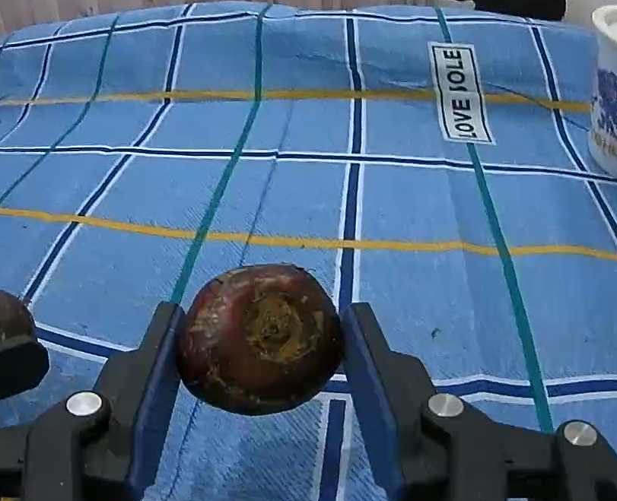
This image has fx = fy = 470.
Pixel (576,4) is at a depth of 1777 millimeters.
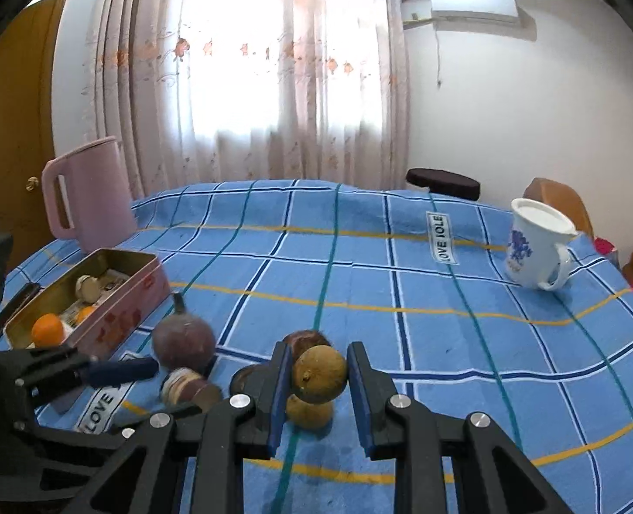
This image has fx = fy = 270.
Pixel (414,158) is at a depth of 2328 millimeters.
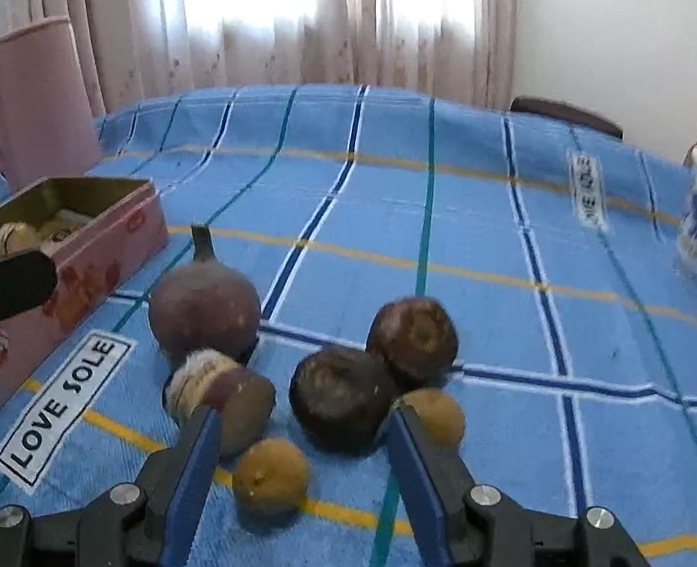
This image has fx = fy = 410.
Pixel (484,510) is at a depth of 69 millimeters.
